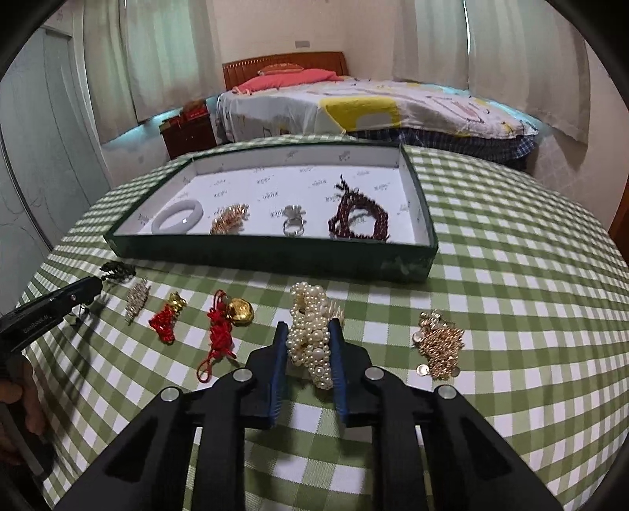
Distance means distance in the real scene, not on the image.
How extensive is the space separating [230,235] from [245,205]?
9.1 centimetres

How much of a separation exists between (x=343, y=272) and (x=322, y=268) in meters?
0.015

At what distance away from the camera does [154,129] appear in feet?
5.646

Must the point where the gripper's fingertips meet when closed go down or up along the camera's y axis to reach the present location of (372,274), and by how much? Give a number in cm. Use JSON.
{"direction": "up", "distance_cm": 3.4}

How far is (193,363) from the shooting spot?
0.133 meters

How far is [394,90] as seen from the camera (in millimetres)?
739

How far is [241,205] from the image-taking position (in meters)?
0.237

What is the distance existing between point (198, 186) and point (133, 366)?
11.05 inches

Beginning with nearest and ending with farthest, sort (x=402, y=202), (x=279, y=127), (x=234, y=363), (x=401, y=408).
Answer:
(x=401, y=408), (x=234, y=363), (x=402, y=202), (x=279, y=127)

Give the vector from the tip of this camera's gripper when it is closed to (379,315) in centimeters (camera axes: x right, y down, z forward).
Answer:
(4.5, -0.8, 1.6)

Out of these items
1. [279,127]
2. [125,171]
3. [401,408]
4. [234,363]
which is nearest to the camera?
[401,408]

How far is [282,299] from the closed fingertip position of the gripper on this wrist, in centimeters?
4.2

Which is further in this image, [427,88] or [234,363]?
[427,88]

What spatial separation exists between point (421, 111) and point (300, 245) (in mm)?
652

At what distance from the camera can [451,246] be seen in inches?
7.08

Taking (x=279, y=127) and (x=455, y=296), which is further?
(x=279, y=127)

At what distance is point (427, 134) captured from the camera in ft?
1.835

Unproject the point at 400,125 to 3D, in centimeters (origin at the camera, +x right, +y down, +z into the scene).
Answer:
(24.3, -37.4, 50.9)

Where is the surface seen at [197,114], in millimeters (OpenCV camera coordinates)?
(-941, -1345, 1620)

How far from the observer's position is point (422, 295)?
0.151 metres

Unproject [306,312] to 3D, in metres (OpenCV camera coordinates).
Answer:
(0.000, 0.022, 0.121)

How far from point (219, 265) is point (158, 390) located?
4.38 inches

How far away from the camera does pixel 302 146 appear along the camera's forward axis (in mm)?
301

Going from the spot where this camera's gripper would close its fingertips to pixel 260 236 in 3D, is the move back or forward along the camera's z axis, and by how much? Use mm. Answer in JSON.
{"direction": "forward", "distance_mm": 25}

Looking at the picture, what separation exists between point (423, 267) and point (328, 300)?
0.218ft

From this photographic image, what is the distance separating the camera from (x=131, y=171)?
1.875 meters

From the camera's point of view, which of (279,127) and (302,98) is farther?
(279,127)
